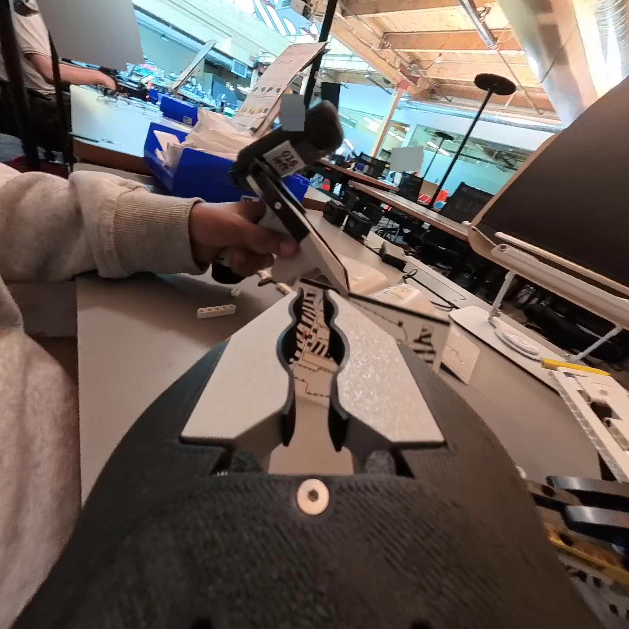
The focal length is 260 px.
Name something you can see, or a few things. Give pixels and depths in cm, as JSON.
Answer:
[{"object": "monitor", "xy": [561, 204], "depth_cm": 37.9}, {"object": "white beam", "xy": [216, 310], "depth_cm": 26.7}]

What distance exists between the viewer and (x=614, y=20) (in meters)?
2.43

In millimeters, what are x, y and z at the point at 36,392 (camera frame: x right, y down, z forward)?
(-165, 46, 156)

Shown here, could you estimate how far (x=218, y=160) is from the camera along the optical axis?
1.514ft

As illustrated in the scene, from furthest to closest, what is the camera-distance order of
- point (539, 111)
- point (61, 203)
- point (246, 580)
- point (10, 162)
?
point (539, 111) → point (10, 162) → point (61, 203) → point (246, 580)

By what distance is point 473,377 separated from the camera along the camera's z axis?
1.121ft

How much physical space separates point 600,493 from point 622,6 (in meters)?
4.39

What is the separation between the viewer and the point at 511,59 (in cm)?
426.5

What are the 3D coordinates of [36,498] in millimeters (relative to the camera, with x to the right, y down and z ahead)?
(-129, 85, 123)

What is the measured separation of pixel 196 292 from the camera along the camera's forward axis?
0.968 feet

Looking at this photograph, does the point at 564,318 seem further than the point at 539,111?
No

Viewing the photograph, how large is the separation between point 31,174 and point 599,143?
0.68m

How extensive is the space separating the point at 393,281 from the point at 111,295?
47.2 centimetres

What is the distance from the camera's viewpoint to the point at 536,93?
178.63 inches

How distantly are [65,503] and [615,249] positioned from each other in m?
0.57

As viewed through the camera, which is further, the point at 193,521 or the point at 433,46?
the point at 433,46

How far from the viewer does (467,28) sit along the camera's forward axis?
14.369ft

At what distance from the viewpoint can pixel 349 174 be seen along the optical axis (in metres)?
2.37
